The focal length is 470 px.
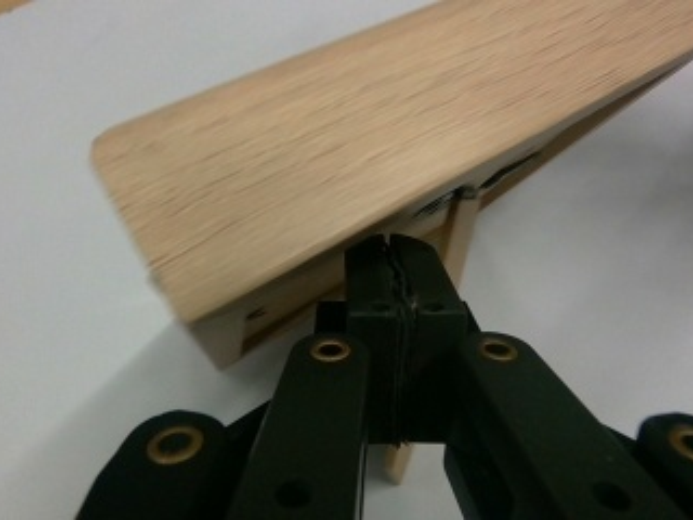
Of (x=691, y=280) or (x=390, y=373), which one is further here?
(x=691, y=280)

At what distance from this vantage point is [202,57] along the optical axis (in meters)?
0.273

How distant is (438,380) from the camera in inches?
2.90

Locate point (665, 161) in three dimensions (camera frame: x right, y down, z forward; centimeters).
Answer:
(15.2, -4.7, 22.3)

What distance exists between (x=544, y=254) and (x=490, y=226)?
0.96 inches

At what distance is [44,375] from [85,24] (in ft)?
0.791

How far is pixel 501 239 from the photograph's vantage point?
0.196m

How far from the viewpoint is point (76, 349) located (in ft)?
0.553

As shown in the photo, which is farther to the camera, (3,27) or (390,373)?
(3,27)

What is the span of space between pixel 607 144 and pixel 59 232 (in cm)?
25.8

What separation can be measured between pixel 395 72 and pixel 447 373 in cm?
5.2

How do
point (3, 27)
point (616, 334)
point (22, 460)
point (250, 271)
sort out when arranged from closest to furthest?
point (250, 271) → point (22, 460) → point (616, 334) → point (3, 27)

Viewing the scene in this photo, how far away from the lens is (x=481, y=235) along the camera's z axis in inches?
7.76

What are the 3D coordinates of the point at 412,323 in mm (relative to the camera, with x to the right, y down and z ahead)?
(10, 10, 74)

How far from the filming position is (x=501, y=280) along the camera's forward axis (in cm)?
18.5

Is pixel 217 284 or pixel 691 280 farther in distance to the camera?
pixel 691 280

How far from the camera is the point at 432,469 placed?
0.144 meters

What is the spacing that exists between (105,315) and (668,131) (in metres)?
0.274

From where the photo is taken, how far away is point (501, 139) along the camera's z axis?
0.085m

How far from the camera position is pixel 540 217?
203 millimetres

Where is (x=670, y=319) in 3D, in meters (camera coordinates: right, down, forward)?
(0.121, 0.022, 0.175)

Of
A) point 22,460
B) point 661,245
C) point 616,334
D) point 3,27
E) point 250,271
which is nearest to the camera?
point 250,271

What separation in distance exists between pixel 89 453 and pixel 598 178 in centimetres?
23.2
